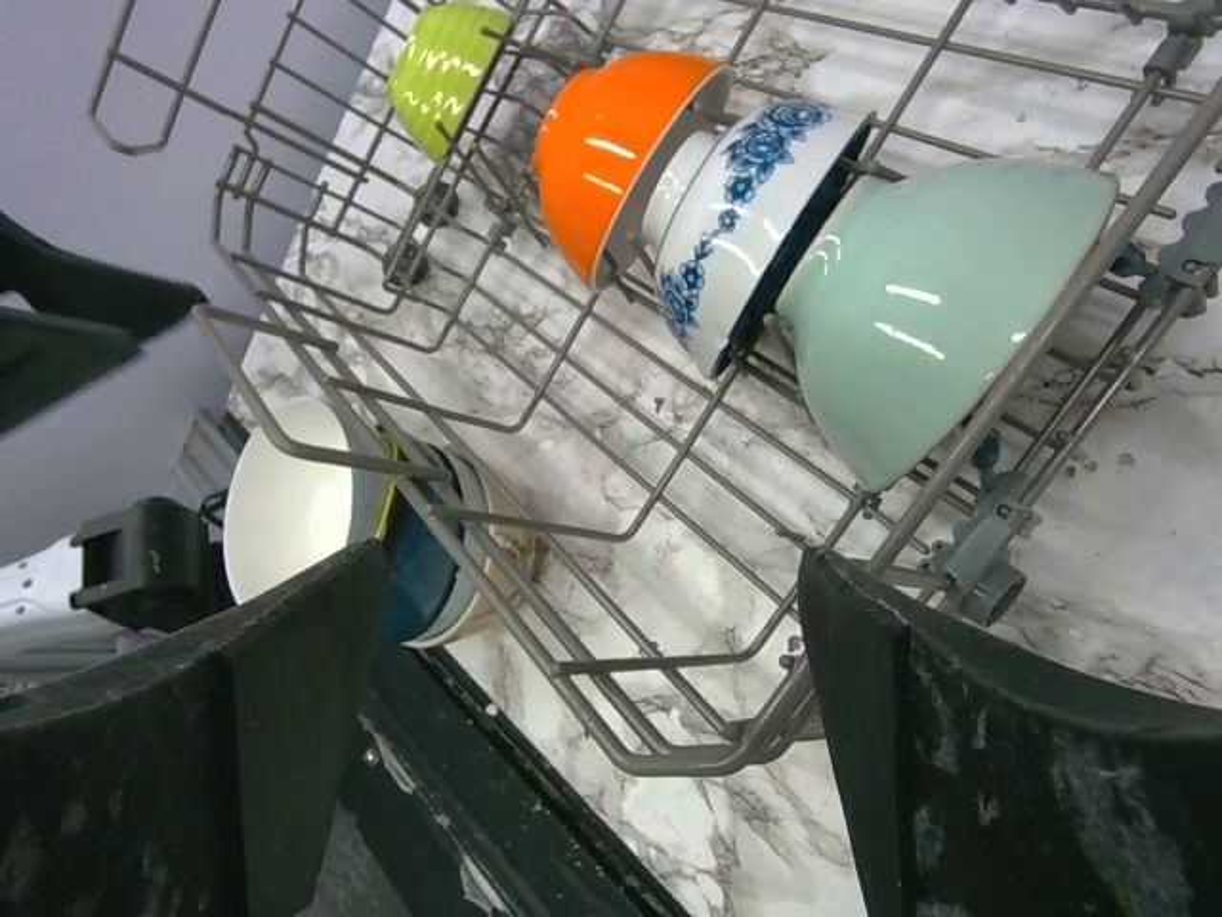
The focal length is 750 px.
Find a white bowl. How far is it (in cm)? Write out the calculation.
Location: (739, 201)
Edges: (666, 321), (805, 99)
Size in pixels = sqrt((805 - 666)^2 + (321 - 99)^2) = 262 px
True size ≈ 9.3 cm
Depth = focal length * true size / size in pixels = 750 * 9.3 / 262 = 26.6 cm
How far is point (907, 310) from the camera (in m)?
0.210
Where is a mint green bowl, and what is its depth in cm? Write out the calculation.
Location: (930, 272)
Edges: (817, 425), (1015, 161)
Size in pixels = sqrt((1015 - 817)^2 + (425 - 161)^2) = 330 px
True size ≈ 9.6 cm
Depth = focal length * true size / size in pixels = 750 * 9.6 / 330 = 21.8 cm
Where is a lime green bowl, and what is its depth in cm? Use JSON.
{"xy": [443, 65], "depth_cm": 44.3}
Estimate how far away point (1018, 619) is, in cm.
29.6
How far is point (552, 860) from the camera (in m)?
0.413
